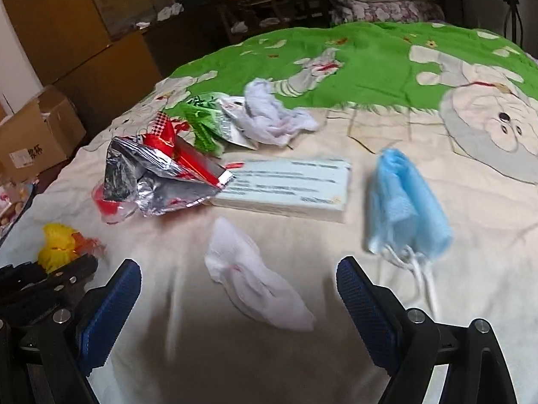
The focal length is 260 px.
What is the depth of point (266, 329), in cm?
13.0
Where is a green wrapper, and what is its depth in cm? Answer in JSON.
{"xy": [204, 120], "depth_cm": 22.8}
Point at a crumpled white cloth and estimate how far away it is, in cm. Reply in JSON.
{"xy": [272, 117], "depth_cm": 22.6}
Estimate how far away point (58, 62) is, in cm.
78.1
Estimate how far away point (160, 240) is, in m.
0.21
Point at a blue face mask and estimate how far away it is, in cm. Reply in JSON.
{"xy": [405, 207], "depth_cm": 11.7}
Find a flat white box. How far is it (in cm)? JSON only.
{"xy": [289, 189], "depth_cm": 17.1}
